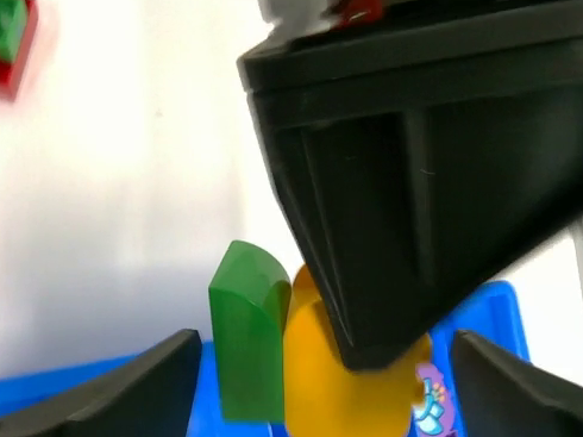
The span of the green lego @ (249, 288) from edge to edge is 0.019 metres.
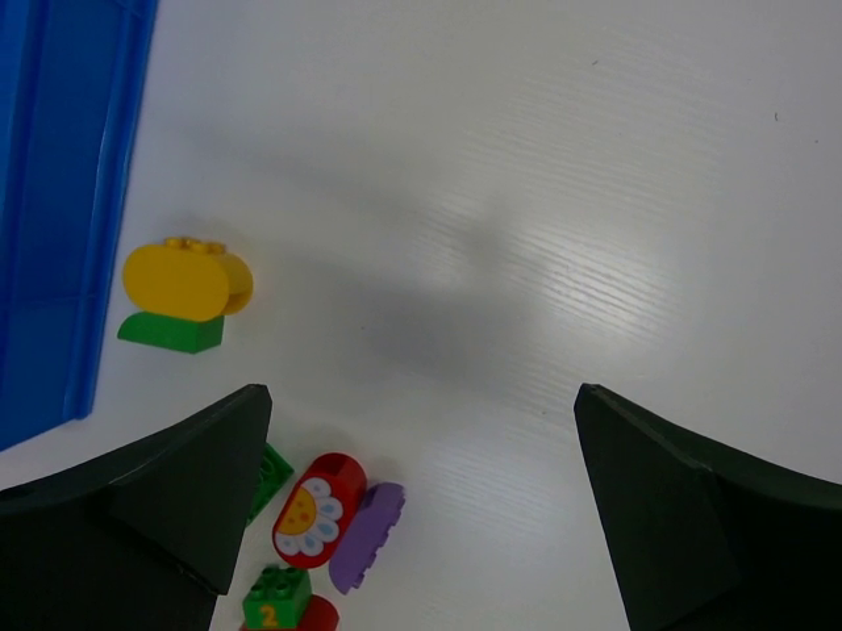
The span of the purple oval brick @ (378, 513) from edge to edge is 0.022 metres.
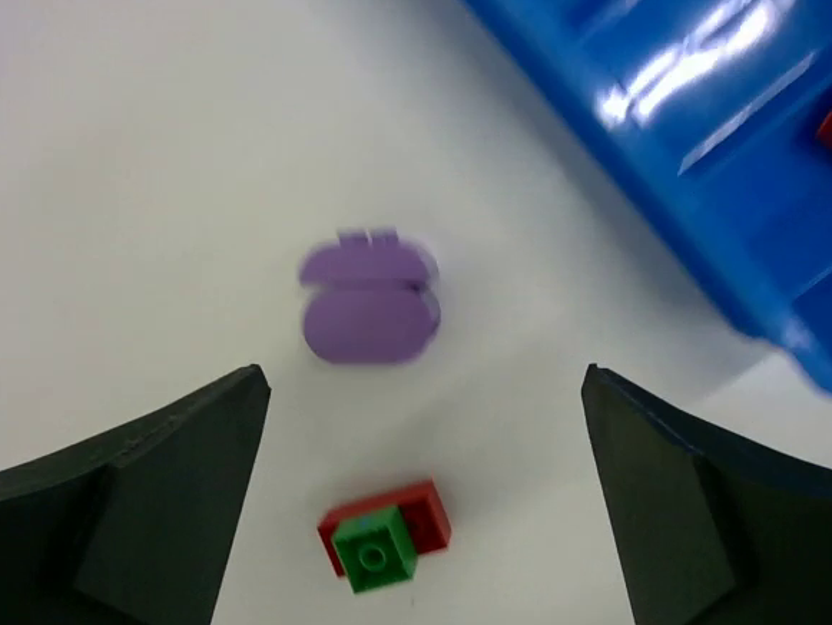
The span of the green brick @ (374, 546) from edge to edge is 0.035 metres.
